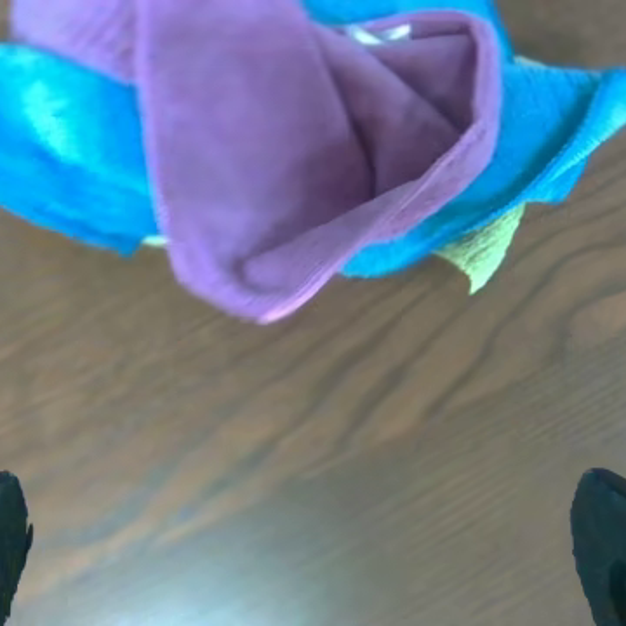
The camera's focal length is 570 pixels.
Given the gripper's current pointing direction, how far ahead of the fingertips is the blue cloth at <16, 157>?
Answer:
18.2 cm from the fingertips.
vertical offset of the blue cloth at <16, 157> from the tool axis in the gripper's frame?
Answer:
You'd move 2.9 cm up.
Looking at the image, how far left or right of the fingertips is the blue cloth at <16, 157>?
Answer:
Something like 12.3 cm to the left.
